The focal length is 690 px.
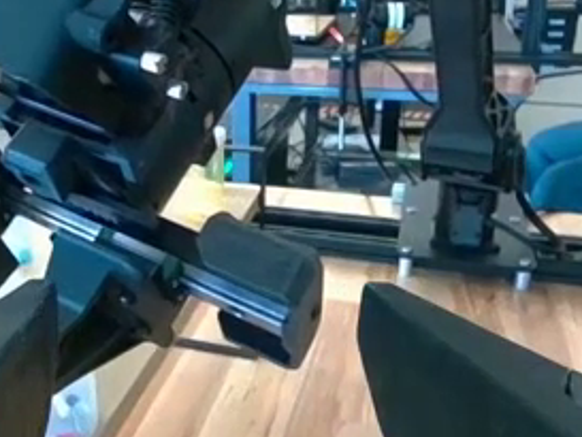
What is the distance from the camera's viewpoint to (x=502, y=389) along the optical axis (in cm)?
7.8

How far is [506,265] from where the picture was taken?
2.311 feet

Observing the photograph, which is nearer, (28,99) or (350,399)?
(28,99)

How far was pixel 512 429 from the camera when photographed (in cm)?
7.6

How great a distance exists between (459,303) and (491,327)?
0.042 m

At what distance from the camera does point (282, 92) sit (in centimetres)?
172.9

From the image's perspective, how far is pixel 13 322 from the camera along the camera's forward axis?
8.2 cm

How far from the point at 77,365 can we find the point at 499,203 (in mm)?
599

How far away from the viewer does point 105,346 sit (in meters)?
0.220

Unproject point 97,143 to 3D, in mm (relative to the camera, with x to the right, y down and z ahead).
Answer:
(-64, -25, 220)

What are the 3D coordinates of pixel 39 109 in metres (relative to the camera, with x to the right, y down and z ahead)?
(-0.084, -0.036, 0.219)

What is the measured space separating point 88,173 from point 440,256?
0.537 meters

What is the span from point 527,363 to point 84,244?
6.60 inches

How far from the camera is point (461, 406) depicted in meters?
0.084

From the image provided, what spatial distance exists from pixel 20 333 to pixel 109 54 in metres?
0.129

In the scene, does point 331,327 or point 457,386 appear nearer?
point 457,386

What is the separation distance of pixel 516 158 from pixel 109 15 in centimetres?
57.0

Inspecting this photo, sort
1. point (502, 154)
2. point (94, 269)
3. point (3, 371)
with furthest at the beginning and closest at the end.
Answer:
point (502, 154)
point (94, 269)
point (3, 371)

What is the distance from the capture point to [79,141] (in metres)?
0.222

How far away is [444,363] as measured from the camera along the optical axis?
0.087m

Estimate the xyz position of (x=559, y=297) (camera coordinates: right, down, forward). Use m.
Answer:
(0.240, 0.071, 0.690)

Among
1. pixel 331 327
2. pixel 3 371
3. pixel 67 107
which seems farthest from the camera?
pixel 331 327

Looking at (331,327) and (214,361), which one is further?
(331,327)
